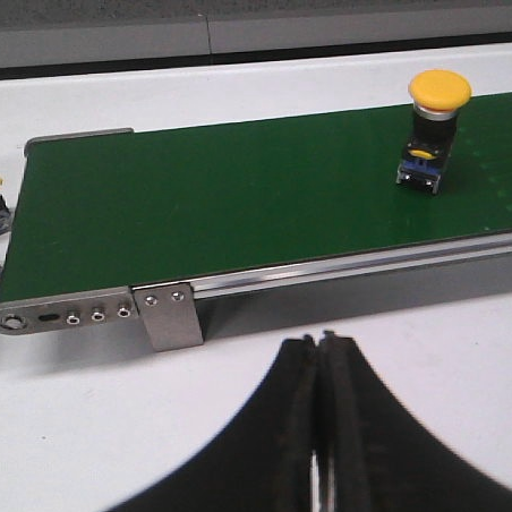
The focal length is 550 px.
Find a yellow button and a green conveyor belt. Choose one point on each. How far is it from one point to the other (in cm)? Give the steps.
Yellow button: at (435, 90), depth ≈ 33.3 cm
Green conveyor belt: at (118, 210), depth ≈ 37.3 cm
Gap across the image ≈ 21.5 cm
Depth gap = 37.3 − 33.3 = 4.0 cm
Total distance = √(gap across the image² + depth gap²) = √(21.5² + 4.0²) = 21.9 cm
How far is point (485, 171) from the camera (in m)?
0.40
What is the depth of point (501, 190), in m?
0.39
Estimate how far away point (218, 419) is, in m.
0.35
